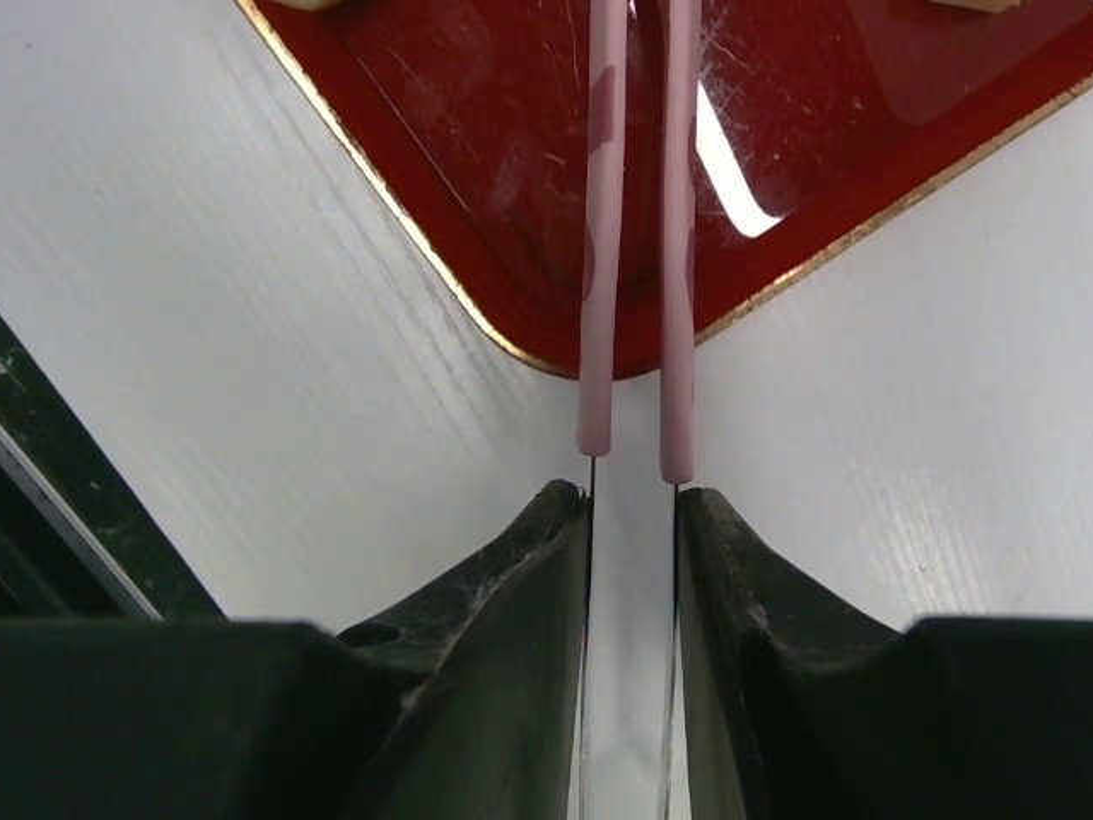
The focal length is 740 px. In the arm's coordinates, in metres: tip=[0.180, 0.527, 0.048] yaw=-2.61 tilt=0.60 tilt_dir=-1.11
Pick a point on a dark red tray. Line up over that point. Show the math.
Dark red tray: pixel (870, 93)
Going straight down, the gripper lands at: (628, 447)
Error right in the picture ≈ 0.051 m
Error up in the picture ≈ 0.080 m
Picture right, in the arm's axes = (cos(yaw), sin(yaw)) = (cos(-2.61), sin(-2.61)) = (-0.862, -0.507)
Picture up, in the arm's axes = (-sin(yaw), cos(yaw)) = (0.507, -0.862)
Move = error right * picture right + error up * picture up = 0.051 * (-0.862, -0.507) + 0.080 * (0.507, -0.862) = (-0.003, -0.095) m
Target = tip + move = (0.180, 0.527) + (-0.003, -0.095) = (0.177, 0.432) m
Length of the move = sqrt((-0.003)^2 + (-0.095)^2) = 0.095 m
Lined up to begin with (within 0.02 m)? 0.095 >= 0.02, so no
